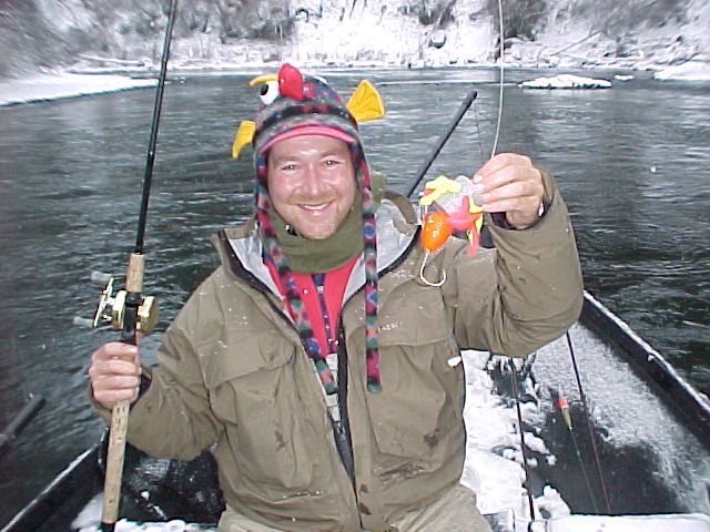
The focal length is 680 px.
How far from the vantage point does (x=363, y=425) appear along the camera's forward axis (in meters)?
2.30

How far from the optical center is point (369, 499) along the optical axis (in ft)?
7.60

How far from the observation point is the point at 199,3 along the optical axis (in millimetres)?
72125

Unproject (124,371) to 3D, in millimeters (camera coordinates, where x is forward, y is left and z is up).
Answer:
(2191, 746, -343)

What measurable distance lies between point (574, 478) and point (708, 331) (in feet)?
16.3

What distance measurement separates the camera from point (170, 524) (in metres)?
3.10

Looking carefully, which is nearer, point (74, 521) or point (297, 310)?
point (297, 310)

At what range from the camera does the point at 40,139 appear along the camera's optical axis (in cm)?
2169

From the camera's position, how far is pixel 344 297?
7.99ft

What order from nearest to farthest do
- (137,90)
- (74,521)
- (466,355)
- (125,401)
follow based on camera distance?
1. (125,401)
2. (74,521)
3. (466,355)
4. (137,90)

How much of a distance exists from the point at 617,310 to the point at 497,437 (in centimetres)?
511

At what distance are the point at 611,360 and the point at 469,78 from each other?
38.8 metres

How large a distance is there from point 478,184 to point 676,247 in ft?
32.6

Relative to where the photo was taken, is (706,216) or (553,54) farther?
(553,54)

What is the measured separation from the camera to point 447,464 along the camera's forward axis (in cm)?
247

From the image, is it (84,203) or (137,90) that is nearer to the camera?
(84,203)

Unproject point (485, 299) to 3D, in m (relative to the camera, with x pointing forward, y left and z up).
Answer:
(2.41, -0.46, -0.12)

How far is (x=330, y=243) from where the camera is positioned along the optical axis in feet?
8.00

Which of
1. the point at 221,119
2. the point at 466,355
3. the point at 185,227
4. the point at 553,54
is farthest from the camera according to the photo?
the point at 553,54

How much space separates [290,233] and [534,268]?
88 centimetres

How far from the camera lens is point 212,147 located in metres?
20.1

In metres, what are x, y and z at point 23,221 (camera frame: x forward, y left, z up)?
(12.48, 6.11, 0.83)

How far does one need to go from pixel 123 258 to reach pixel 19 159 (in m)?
9.93
